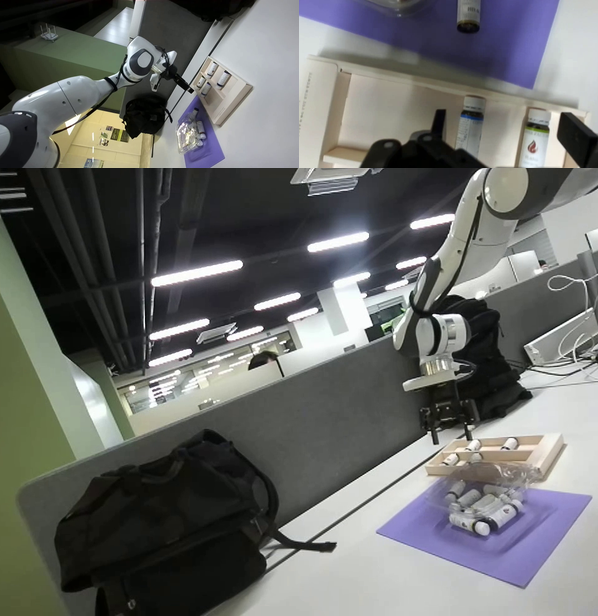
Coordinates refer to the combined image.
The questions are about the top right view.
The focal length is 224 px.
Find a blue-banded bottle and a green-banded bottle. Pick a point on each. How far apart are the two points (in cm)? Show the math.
Blue-banded bottle: at (470, 130), depth ≈ 21.8 cm
Green-banded bottle: at (534, 145), depth ≈ 21.9 cm
Difference in the image plane ≈ 6.5 cm
Depth difference = 21.9 - 21.8 = 0.1 cm
Total distance = √(difference in the image plane² + depth difference²) = √(6.5² + 0.1²) = 6.5 cm
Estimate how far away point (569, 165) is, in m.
0.23
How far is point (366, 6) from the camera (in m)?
0.25
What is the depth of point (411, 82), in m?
0.23
